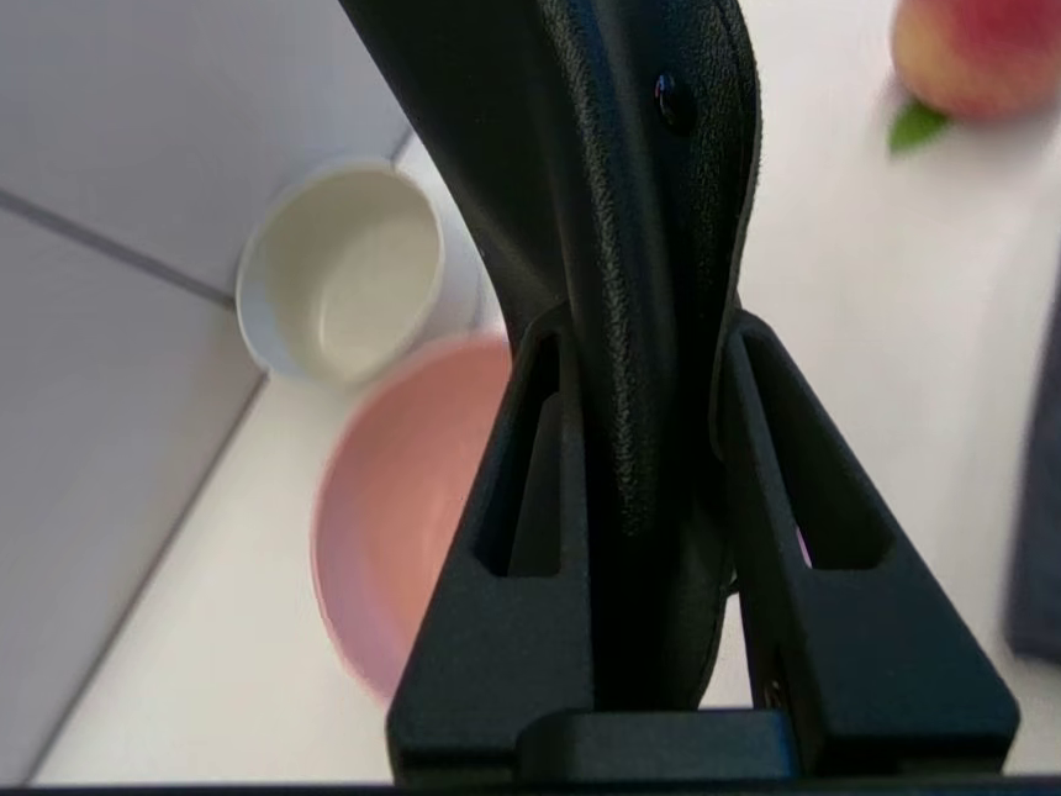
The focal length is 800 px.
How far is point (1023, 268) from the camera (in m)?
0.333
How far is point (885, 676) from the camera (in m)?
0.065
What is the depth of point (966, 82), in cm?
31.8
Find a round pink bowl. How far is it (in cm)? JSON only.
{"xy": [408, 452], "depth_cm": 35.1}
